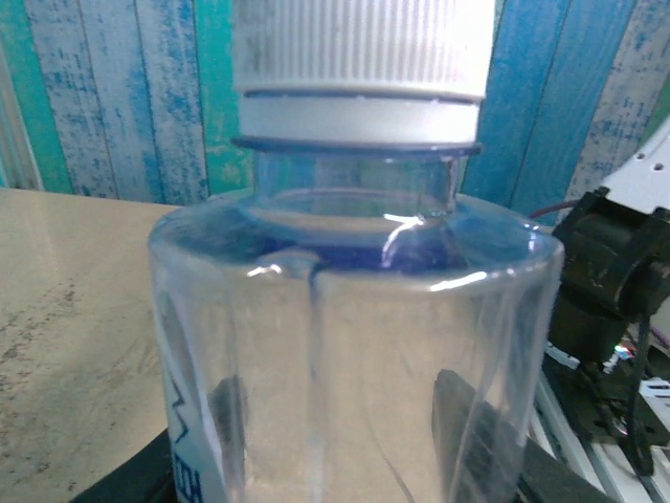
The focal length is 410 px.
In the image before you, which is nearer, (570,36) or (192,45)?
(570,36)

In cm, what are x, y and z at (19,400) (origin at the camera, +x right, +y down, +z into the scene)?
(-23.5, 11.0, 29.9)

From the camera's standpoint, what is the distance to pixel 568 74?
0.55 meters

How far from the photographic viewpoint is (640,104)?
0.56m

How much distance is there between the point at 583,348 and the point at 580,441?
0.251 feet

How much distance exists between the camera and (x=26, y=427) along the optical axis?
28.1 centimetres

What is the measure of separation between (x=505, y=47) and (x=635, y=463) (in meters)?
0.49

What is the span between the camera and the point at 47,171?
68.1cm

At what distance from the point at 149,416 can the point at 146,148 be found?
18.93 inches

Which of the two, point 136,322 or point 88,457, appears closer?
point 88,457

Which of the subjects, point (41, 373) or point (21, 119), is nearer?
point (41, 373)

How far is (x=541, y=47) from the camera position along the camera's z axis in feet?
1.75

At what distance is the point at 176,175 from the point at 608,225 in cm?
59.7

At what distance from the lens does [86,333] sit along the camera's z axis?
0.37m

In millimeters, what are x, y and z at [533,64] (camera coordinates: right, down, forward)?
(264, -252, 544)

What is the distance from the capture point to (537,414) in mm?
334

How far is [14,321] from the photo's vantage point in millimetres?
371
